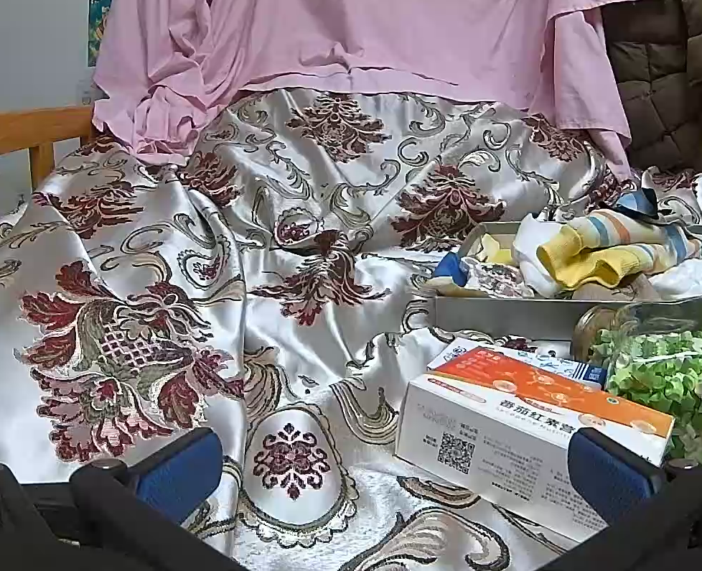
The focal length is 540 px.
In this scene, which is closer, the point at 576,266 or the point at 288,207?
the point at 576,266

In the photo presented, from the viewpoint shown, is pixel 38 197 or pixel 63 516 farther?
pixel 38 197

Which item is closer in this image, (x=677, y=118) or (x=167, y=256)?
(x=167, y=256)

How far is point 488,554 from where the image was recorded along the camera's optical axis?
0.188 m

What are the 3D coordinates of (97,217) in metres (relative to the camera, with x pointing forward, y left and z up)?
(0.525, 0.270, 0.073)

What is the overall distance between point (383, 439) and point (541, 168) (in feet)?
1.968

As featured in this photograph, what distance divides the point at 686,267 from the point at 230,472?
0.422 m

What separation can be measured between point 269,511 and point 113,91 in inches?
44.84

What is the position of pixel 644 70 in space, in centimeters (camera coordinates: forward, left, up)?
(83.1, -53.2, 40.5)

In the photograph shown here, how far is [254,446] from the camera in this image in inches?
9.35

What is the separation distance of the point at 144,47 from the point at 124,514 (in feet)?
4.061

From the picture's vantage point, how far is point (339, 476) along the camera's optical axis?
227mm

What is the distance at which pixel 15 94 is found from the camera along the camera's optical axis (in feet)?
3.849

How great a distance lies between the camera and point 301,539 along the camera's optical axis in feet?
0.643

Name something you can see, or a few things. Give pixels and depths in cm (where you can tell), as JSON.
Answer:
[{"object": "floral satin bedspread", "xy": [138, 312]}, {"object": "orange-and-white box", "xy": [533, 426], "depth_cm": 22.3}, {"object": "grey metal tray", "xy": [509, 317], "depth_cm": 40.5}]

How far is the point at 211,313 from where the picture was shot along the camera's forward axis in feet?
1.232

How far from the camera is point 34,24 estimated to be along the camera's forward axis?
3.681ft

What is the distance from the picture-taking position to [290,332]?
0.395 meters
